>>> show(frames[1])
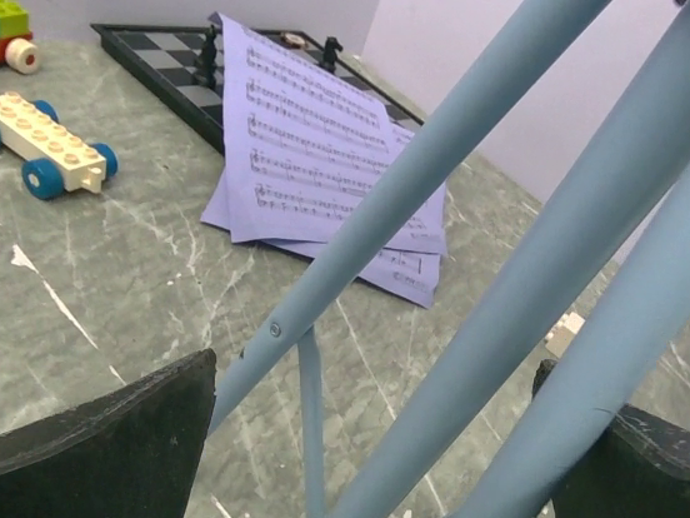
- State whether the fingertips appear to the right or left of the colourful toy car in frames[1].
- Right
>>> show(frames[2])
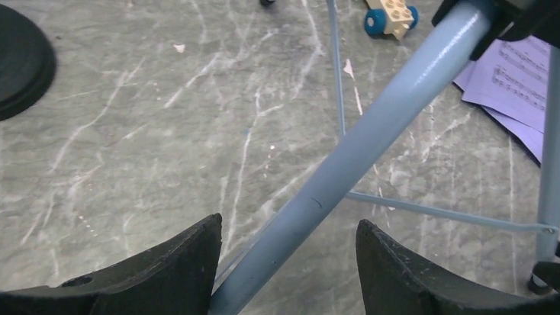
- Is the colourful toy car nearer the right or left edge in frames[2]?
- Right
